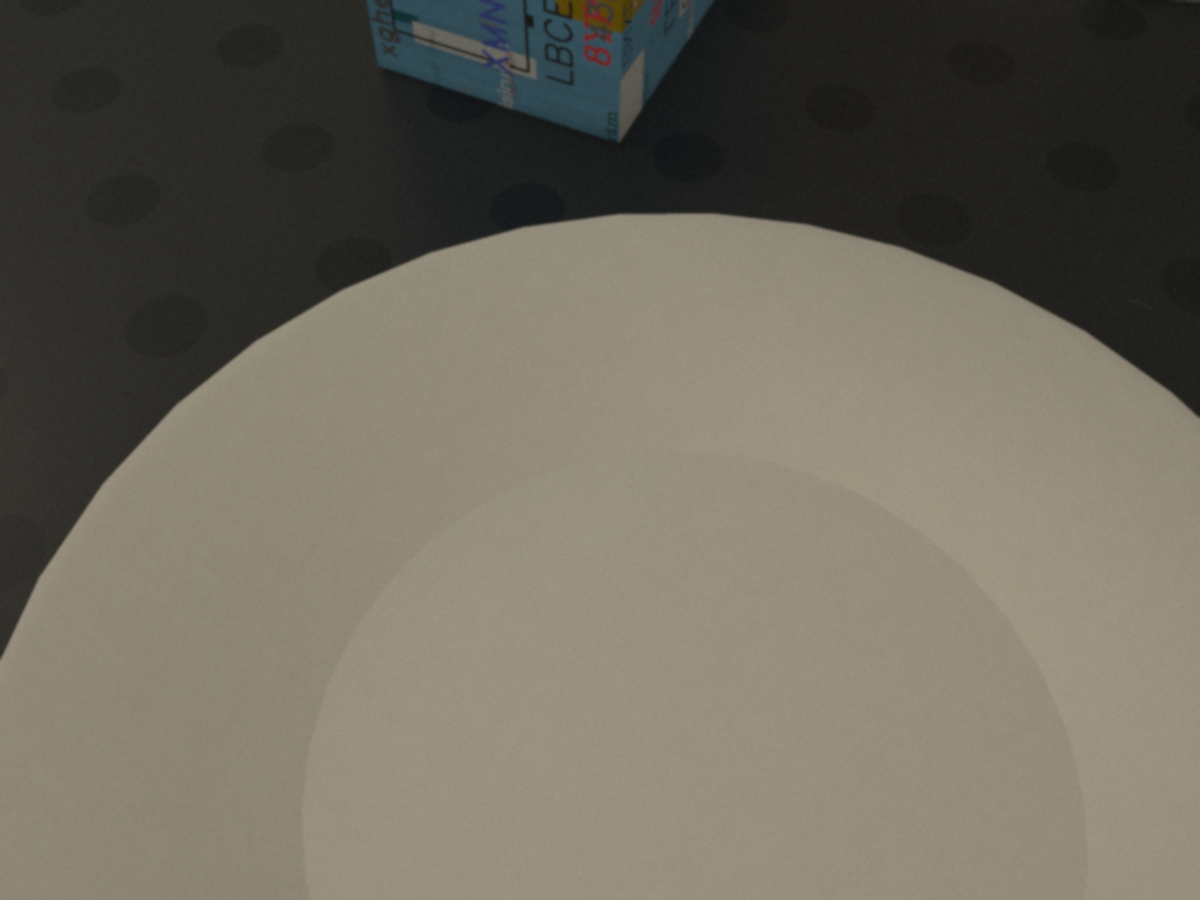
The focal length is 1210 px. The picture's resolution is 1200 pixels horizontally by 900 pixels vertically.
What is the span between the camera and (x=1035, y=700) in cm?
20.5

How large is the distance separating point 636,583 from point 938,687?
0.06 metres

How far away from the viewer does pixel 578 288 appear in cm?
24.0

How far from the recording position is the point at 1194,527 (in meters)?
0.21

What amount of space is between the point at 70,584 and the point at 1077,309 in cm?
20.5

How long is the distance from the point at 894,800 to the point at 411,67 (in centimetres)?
20.4

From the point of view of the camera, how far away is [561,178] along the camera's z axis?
0.28m

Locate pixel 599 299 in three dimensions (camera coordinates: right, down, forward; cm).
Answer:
(0.0, -3.0, 23.9)

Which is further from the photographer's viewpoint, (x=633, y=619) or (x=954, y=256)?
(x=954, y=256)

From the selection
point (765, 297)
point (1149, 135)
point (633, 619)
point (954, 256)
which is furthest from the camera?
point (1149, 135)

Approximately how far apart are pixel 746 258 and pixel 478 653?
0.10 metres

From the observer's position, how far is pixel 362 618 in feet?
0.70

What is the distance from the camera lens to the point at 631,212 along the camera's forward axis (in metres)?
0.27

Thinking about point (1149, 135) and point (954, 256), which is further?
point (1149, 135)

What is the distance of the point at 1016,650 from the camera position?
0.688ft

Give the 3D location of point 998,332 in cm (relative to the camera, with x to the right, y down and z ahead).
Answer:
(7.6, -2.2, 23.1)

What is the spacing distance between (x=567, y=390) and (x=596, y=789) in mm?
77

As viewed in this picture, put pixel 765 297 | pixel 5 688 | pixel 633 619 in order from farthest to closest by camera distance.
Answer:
pixel 765 297 → pixel 633 619 → pixel 5 688

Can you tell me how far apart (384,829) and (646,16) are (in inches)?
7.16

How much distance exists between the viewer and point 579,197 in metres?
0.28

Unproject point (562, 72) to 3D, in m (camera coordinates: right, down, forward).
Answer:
(-0.009, -0.086, 0.276)

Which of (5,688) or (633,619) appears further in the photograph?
(633,619)

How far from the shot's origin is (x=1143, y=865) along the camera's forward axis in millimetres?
187
